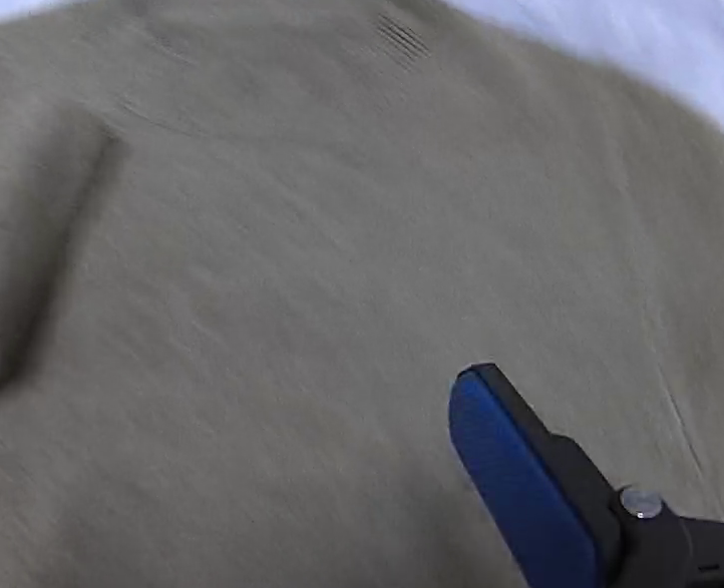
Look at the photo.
The camera's distance to the sweater at <308, 215> is greater than its distance to point <32, 487> by 4.2 centimeters.
In camera coordinates, point <20, 132> has a depth of 22.1 centimeters.
The distance from the camera to point <275, 254> is 22.1 centimeters.
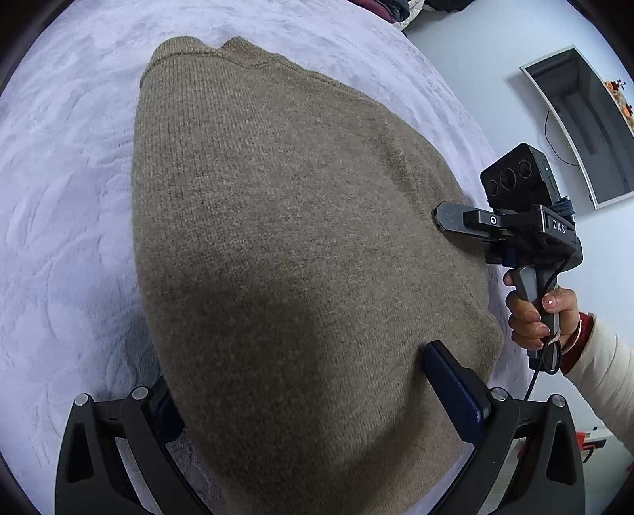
In camera coordinates, point <469, 229> has a depth of 15.0 centimeters.
The distance from the camera to point <155, 395> is 6.3 centimeters.
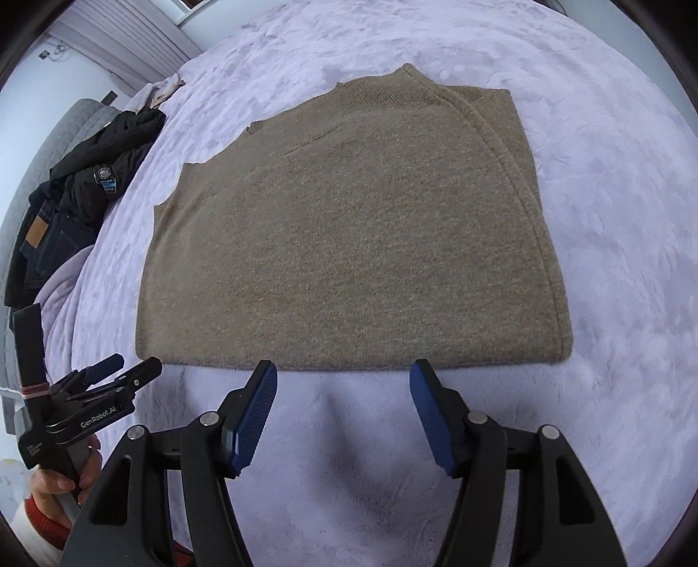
In camera coordinates, point <341, 201> has a depth of 19.8 centimeters.
The distance from the camera to point <256, 290> is 20.7 centimeters.
